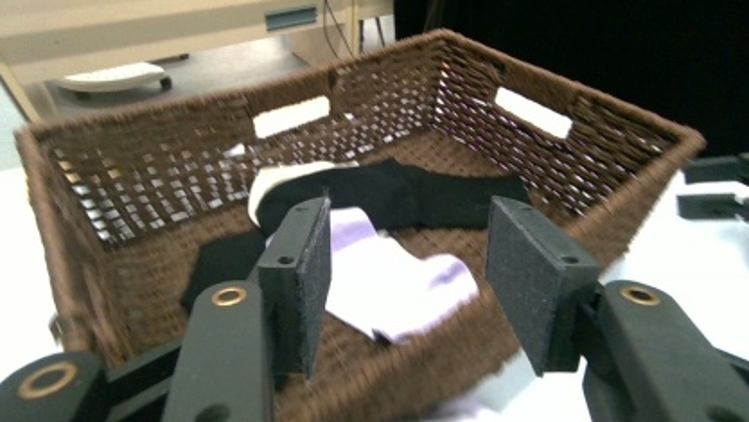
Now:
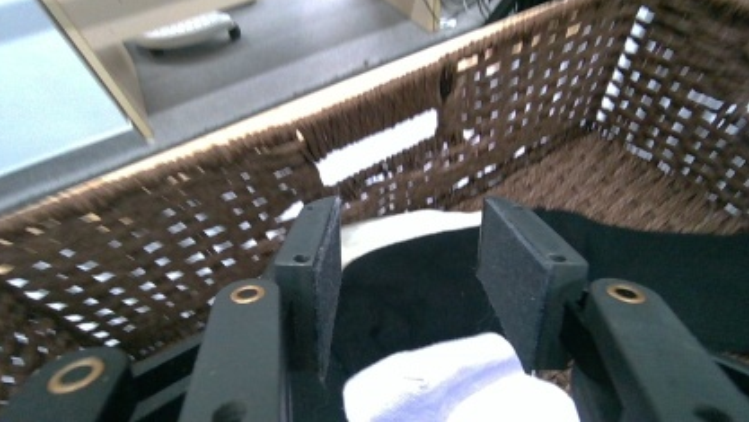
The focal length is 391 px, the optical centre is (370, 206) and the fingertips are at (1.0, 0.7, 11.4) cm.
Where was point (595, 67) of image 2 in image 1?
[426, 85]
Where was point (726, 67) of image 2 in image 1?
[483, 82]
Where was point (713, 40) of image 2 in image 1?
[476, 68]
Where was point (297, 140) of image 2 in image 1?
[243, 100]
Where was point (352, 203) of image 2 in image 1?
[274, 149]
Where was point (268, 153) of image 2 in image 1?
[224, 105]
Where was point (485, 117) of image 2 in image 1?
[358, 106]
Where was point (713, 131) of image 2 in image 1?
[485, 120]
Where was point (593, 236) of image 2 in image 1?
[424, 176]
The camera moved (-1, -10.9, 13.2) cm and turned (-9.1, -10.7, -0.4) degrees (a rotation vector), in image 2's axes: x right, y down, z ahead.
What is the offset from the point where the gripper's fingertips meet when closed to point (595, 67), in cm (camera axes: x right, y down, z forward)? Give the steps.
Same point in image 1: (426, 85)
Lens distortion: small
With the camera's turn undone = (426, 85) rotated by (9.1, 10.7, 0.4) degrees = (511, 5)
Disparity in x = 511 - 595 = -84 px
Pixels from centre = 511 - 370 = 141 px
Depth = (focal length * move right - pixels from centre * move ahead) / disparity = (391 * (-1) - 141 * 13.2) / (-84) = (-391 - 1861.2) / (-84) = -2252.2 / (-84) = 26.8 cm
Right of the camera: about 15.6 cm
Down from the camera: about -9.7 cm
Offset = (right, down, depth) - fingertips = (15.6, -9.7, 26.8) - (1.0, 0.7, 11.4) = (14.6, -10.4, 15.4) cm
Between the fingers? no
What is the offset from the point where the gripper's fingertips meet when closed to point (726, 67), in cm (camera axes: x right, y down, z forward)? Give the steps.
Same point in image 1: (483, 82)
Lens distortion: small
With the camera's turn undone = (483, 82) rotated by (9.1, 10.7, 0.4) degrees = (581, -3)
Disparity in x = 581 - 726 = -145 px
Pixels from centre = 581 - 370 = 211 px
Depth = (focal length * move right - pixels from centre * move ahead) / disparity = (391 * (-1) - 211 * 13.2) / (-145) = (-391 - 2785.2) / (-145) = -3176.2 / (-145) = 21.9 cm
Right of the camera: about 20.1 cm
Down from the camera: about -7.9 cm
Offset = (right, down, depth) - fingertips = (20.1, -7.9, 21.9) - (1.0, 0.7, 11.4) = (19.1, -8.6, 10.5) cm
Between the fingers? no
